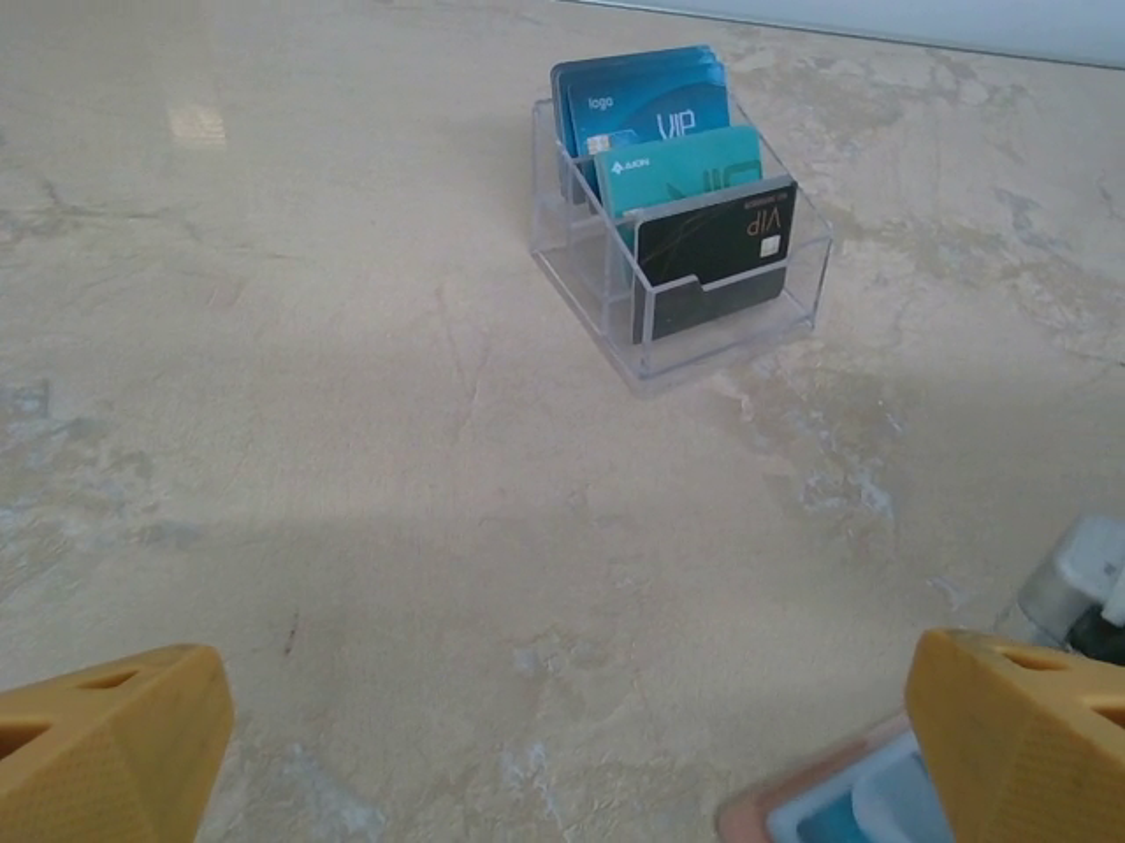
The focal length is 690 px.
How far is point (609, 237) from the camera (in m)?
0.271
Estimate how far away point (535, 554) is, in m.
0.240
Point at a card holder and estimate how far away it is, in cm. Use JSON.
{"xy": [689, 285], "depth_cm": 26.9}
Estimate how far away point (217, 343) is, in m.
0.268
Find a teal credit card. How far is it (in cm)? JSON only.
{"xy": [661, 171], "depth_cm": 29.1}
